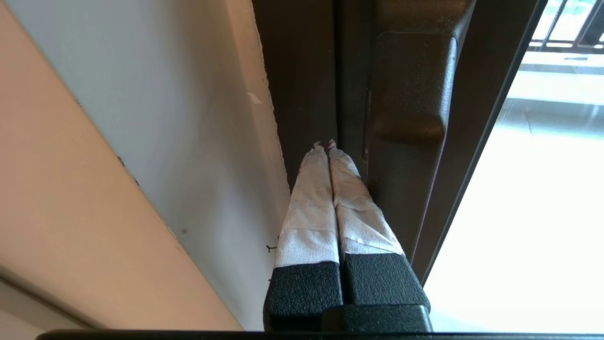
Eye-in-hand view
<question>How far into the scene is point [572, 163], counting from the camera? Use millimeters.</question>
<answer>~1389 mm</answer>
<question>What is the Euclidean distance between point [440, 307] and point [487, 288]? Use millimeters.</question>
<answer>~187 mm</answer>
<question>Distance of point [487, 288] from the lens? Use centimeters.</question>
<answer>~107.0 cm</answer>
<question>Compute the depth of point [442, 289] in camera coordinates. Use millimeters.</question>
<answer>~1087 mm</answer>
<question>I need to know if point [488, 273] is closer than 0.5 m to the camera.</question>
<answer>No</answer>
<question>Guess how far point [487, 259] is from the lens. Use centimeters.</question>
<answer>~113.5 cm</answer>
